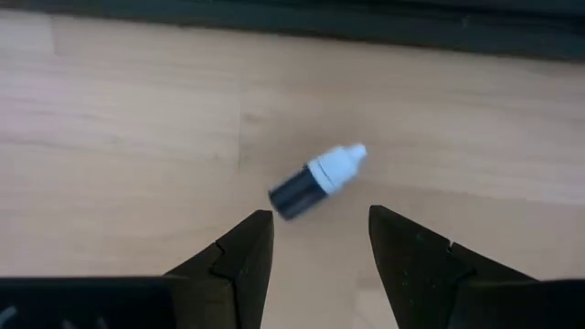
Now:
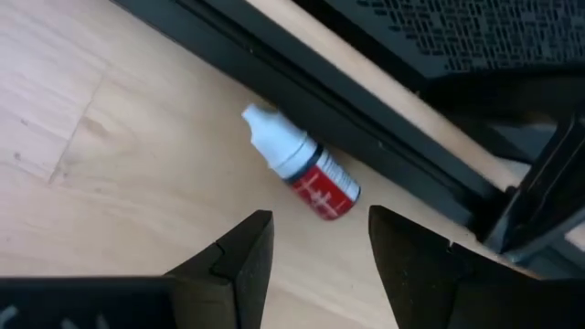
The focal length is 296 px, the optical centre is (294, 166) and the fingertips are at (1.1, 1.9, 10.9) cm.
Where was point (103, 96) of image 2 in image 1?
[249, 95]
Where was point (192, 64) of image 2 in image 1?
[299, 44]
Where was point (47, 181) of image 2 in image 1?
[236, 166]
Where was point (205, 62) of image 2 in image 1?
[308, 38]
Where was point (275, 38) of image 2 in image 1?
out of view
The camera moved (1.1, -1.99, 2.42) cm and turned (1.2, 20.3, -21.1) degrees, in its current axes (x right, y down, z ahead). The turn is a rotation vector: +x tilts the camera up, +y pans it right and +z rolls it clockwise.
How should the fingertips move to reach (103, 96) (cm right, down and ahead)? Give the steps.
Same point in image 1: (249, 95)
Lens distortion: small
With the camera's turn undone = (249, 95) rotated by (-1.2, -20.3, 21.1) degrees = (166, 61)
Shift in x = 166 − 103 = 63 px
Pixels from centre = 166 − 294 = -128 px
Depth = (focal length × move right − pixels from centre × move ahead) ÷ shift = (296 × 1.1 − (-128) × 2.42) ÷ 63 = (325.6 − (-309.76)) ÷ 63 = 635.36 ÷ 63 = 10.1 cm
Right of the camera = (x − centre x) × depth ÷ focal length = (103 − 294) × 10.1 ÷ 296 = -6.5 cm
Down from the camera = (y − centre y) × depth ÷ focal length = (96 − 166) × 10.1 ÷ 296 = -2.4 cm
From the fingertips = (right, down, depth) − fingertips = (-6.5, -2.4, 10.1) − (1.1, 1.9, 10.9) = (-7.6, -4.3, -0.8) cm
Between the fingers? no
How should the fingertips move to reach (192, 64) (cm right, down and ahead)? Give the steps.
Same point in image 1: (299, 44)
Lens distortion: small
With the camera's turn undone = (299, 44) rotated by (-1.2, -20.3, 21.1) degrees = (238, 38)
Shift in x = 238 − 192 = 46 px
Pixels from centre = 238 − 294 = -56 px
Depth = (focal length × move right − pixels from centre × move ahead) ÷ shift = (296 × 1.1 − (-56) × 2.42) ÷ 46 = (325.6 − (-135.52)) ÷ 46 = 461.12 ÷ 46 = 10.0 cm
Right of the camera = (x − centre x) × depth ÷ focal length = (192 − 294) × 10.0 ÷ 296 = -3.4 cm
Down from the camera = (y − centre y) × depth ÷ focal length = (64 − 166) × 10.0 ÷ 296 = -3.4 cm
From the fingertips = (right, down, depth) − fingertips = (-3.4, -3.4, 10.0) − (1.1, 1.9, 10.9) = (-4.5, -5.3, -0.9) cm
Between the fingers? no
